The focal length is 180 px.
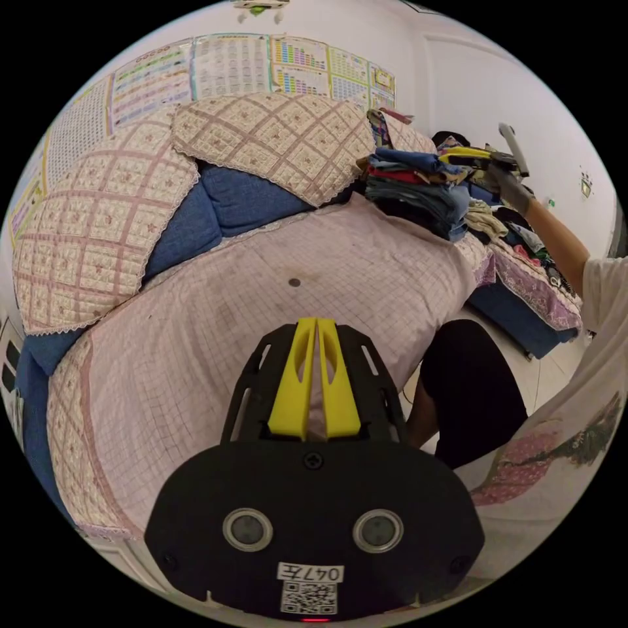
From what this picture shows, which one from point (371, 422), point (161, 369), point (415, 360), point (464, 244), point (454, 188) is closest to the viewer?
point (371, 422)

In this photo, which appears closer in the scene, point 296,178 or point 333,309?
point 333,309

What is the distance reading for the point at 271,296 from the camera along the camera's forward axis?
0.44m

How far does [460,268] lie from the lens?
1.802 feet

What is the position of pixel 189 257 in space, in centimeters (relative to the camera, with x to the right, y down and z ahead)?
(-49.4, -23.8, 58.6)

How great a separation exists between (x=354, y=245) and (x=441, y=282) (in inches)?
12.34

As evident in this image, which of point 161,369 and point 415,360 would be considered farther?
point 415,360

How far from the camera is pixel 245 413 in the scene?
6.5 cm

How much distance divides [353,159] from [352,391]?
1.11 metres

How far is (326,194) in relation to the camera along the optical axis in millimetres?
762

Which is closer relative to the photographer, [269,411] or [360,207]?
[269,411]

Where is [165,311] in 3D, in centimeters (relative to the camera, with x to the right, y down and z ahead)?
(-42.4, -2.2, 40.9)

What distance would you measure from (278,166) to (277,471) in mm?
877

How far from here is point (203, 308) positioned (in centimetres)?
42.1

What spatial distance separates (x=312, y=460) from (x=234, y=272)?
1.818ft

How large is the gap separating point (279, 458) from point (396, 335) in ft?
1.24

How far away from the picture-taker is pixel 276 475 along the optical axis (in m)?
0.04

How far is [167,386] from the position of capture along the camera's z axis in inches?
11.26

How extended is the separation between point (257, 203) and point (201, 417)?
0.75 m

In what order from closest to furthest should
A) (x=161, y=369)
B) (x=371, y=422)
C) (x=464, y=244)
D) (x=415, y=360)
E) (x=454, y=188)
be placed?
(x=371, y=422) < (x=161, y=369) < (x=415, y=360) < (x=454, y=188) < (x=464, y=244)

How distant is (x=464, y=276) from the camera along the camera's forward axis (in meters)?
0.55

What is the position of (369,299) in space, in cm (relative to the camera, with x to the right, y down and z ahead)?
(12.9, -4.8, 43.2)

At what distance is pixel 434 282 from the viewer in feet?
1.59
